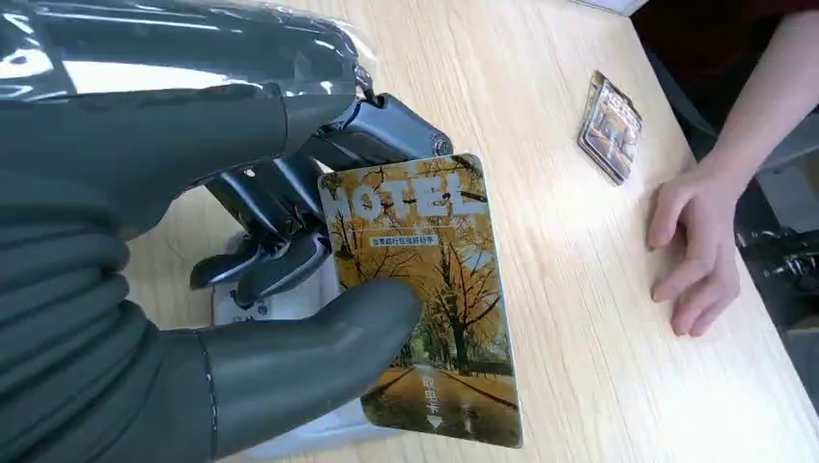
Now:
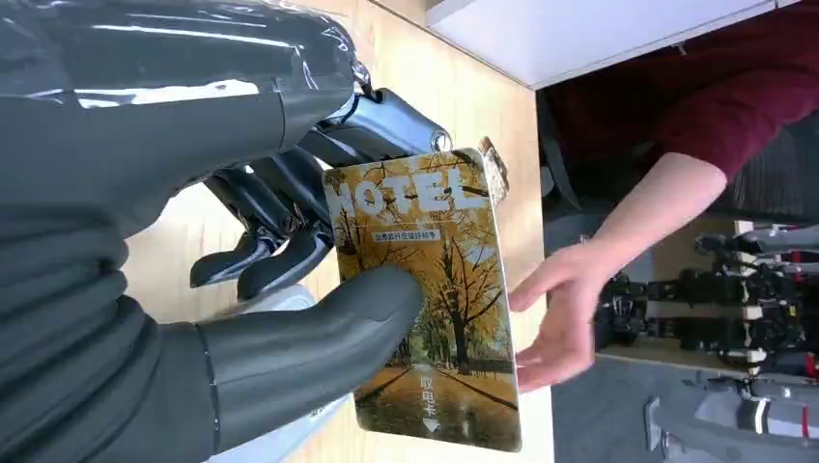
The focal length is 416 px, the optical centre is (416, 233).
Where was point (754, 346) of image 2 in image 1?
out of view
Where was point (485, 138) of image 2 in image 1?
[596, 72]
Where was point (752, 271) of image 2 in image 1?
out of view
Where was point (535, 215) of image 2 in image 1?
[681, 145]
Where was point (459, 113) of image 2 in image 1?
[558, 52]
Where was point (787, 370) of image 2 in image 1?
out of view
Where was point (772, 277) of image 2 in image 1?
out of view
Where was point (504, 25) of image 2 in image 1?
out of view
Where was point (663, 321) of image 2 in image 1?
out of view
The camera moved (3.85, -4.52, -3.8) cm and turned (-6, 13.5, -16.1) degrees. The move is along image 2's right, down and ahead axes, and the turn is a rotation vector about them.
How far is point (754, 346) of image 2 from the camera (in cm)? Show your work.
Same point in image 1: out of view, so can't triangulate
Estimated depth: about 137.9 cm
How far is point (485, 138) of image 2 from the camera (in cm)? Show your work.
Same point in image 1: (596, 72)
Lens distortion: small
With the camera's turn undone = (596, 72) rotated by (6, -13.5, 16.1) degrees = (535, 77)
Disparity in y = 77 - 138 = -61 px
Pixels from centre = 77 - 233 = -156 px
Depth = (focal length * move down - pixels from centre * move ahead) / disparity = (416 * (-4.52) - (-156) * (-3.8)) / (-61) = (-1880.32 - 592.8) / (-61) = -2473.12 / (-61) = 40.5 cm
